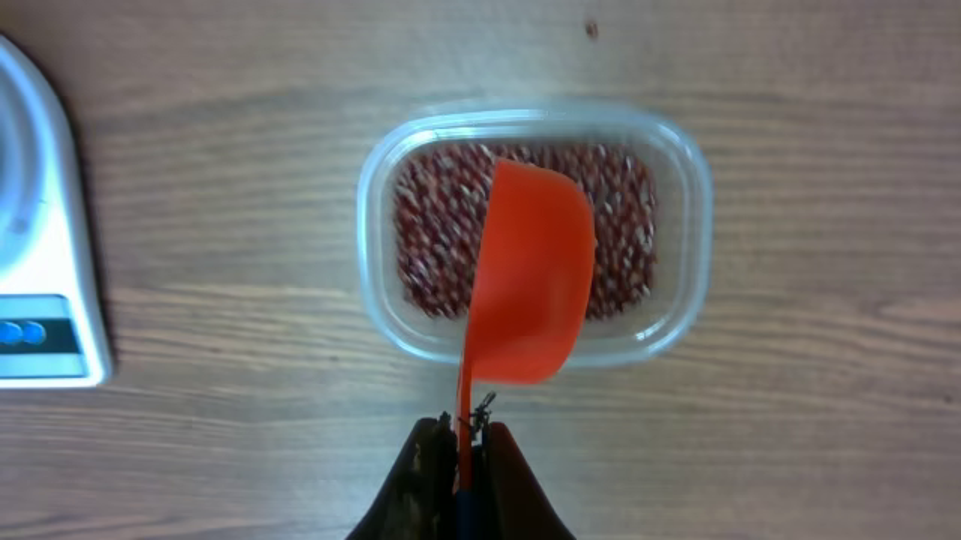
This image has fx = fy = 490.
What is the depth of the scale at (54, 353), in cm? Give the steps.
True span ~ 17.3 cm
Edges: (55, 98), (55, 387)
Apparent span = 387 - 98 = 289 px
Depth = focal length * true span / apparent span = 490 * 17.3 / 289 = 29.3 cm
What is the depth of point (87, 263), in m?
0.286
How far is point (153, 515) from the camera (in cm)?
32.9
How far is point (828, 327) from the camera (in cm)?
29.4
